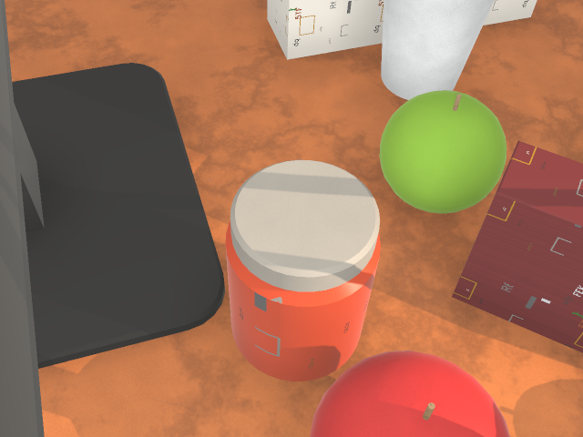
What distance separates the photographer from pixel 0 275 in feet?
0.654

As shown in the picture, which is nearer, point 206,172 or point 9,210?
point 9,210

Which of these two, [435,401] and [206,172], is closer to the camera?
[435,401]

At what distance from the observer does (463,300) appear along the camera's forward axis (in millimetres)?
367

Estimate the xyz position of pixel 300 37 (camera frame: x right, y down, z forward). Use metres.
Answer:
(0.006, -0.132, 0.481)

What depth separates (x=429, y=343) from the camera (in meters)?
0.351

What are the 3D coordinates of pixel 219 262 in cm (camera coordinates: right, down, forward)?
(-4.0, 2.5, 36.9)

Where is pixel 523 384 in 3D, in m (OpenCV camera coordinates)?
(0.119, 0.085, 0.339)

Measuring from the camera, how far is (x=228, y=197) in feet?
1.343

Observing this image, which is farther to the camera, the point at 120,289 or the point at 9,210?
the point at 120,289

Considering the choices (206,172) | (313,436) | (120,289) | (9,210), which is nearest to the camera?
(9,210)

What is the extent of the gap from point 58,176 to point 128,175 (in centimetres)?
4.2

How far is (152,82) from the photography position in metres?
0.458

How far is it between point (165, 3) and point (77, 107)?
0.470 ft

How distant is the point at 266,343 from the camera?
305 millimetres

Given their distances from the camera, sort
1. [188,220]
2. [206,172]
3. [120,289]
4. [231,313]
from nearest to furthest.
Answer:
[231,313], [120,289], [188,220], [206,172]

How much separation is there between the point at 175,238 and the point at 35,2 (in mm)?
277

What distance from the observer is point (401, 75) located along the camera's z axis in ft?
1.497

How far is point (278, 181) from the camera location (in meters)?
0.288

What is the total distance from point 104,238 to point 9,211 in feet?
0.459

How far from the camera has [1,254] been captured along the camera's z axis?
0.679ft

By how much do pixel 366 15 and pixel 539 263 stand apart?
0.247m

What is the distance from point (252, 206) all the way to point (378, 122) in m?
0.202
